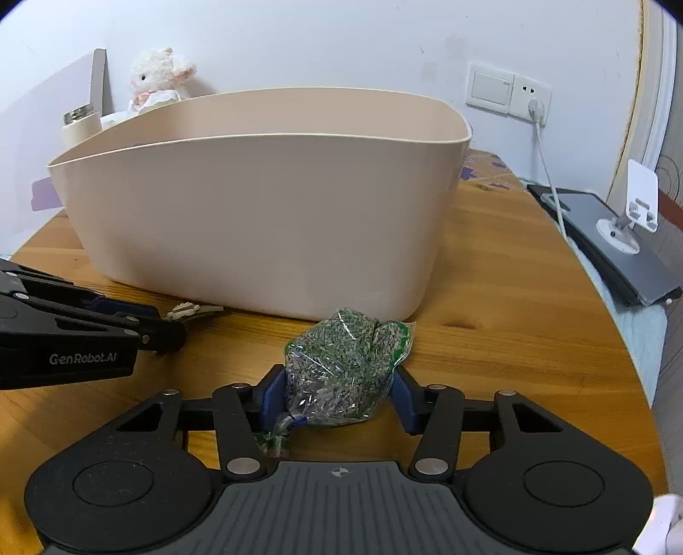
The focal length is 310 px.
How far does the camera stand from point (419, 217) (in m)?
0.133

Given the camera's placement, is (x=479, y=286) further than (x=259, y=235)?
Yes

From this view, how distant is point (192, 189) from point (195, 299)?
91 mm

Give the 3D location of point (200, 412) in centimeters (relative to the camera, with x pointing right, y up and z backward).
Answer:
(-4.0, -3.3, -8.4)

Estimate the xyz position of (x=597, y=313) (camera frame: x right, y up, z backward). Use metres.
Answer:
(0.227, -0.011, -0.212)

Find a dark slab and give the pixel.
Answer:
(637,267)

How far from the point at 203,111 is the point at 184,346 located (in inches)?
10.44

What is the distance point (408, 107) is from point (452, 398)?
10.39 inches

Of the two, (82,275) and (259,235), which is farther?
(82,275)

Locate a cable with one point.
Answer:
(551, 179)

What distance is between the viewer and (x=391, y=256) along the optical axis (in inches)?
5.81

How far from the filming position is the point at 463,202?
1.128ft

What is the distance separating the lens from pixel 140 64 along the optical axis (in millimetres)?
383

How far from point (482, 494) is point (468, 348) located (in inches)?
6.02

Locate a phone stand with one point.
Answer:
(632,214)

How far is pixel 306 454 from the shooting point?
0.446 feet

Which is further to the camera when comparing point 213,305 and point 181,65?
point 181,65

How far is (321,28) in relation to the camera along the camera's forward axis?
1.368 feet

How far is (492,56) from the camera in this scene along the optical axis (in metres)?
0.401

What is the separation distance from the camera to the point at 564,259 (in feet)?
0.879
